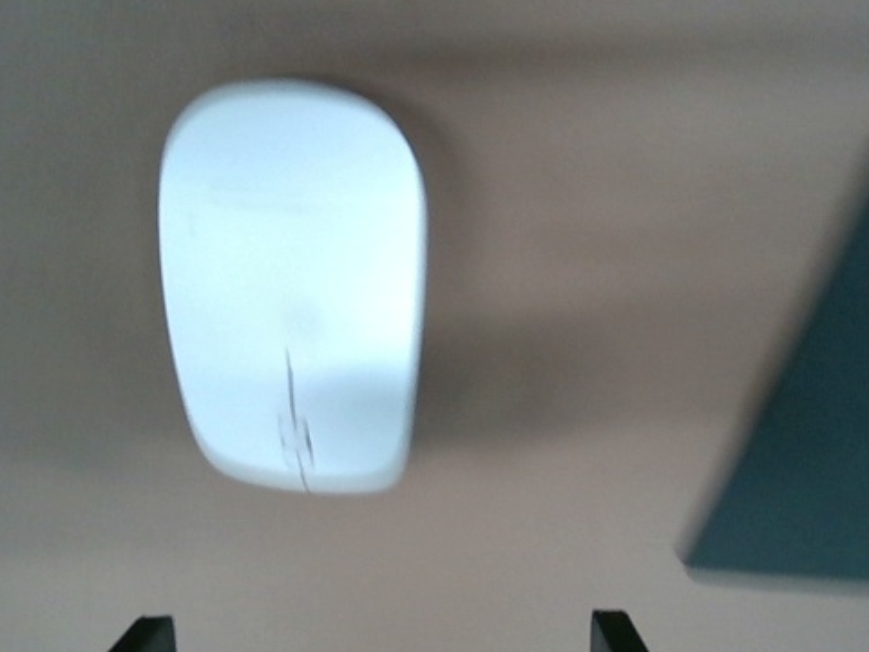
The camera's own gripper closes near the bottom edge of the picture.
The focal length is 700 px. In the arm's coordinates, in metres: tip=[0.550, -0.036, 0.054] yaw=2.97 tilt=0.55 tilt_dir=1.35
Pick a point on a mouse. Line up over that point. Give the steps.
Mouse: pixel (294, 288)
Spot straight below the gripper: (400, 463)
Offset right in the image ≈ -0.023 m
Offset up in the image ≈ 0.060 m
Image right, in the arm's axes = (cos(yaw), sin(yaw)) = (cos(2.97), sin(2.97)) = (-0.985, 0.171)
Image up, in the arm's axes = (-sin(yaw), cos(yaw)) = (-0.171, -0.985)
Move = offset right × image right + offset up × image up = -0.023 × (-0.985, 0.171) + 0.060 × (-0.171, -0.985) = (0.012, -0.063) m
Goal = tip + move = (0.550, -0.036) + (0.012, -0.063) = (0.562, -0.099) m
Distance to move = √(0.012² + (-0.063)²) = 0.064 m
Lined up already (within 0.02 m)? 0.064 ≥ 0.02, so no
